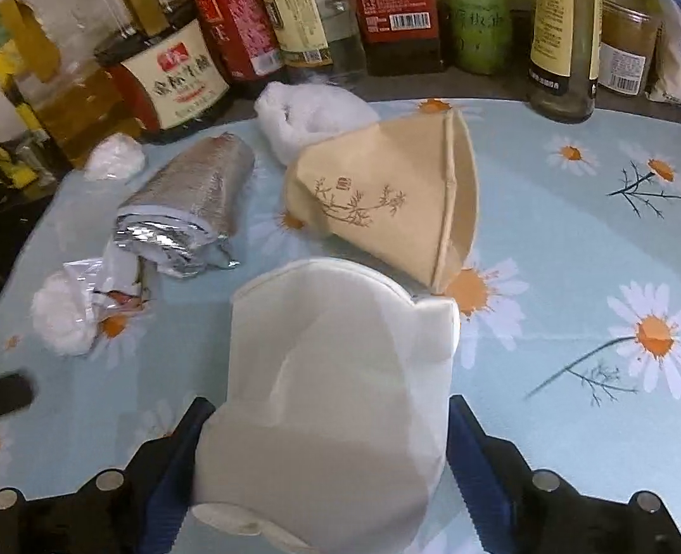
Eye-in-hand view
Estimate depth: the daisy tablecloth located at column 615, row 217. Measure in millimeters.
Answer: ~177 millimeters
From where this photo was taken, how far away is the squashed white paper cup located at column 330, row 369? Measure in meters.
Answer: ~0.096 meters
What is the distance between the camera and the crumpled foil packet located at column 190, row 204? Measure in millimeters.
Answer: ~168 millimeters
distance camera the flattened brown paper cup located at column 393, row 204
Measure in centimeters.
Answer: ~15.0 centimeters
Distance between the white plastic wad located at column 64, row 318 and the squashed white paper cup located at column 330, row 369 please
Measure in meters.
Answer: ~0.176 meters
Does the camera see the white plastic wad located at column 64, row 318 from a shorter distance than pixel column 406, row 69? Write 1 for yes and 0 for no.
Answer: 1
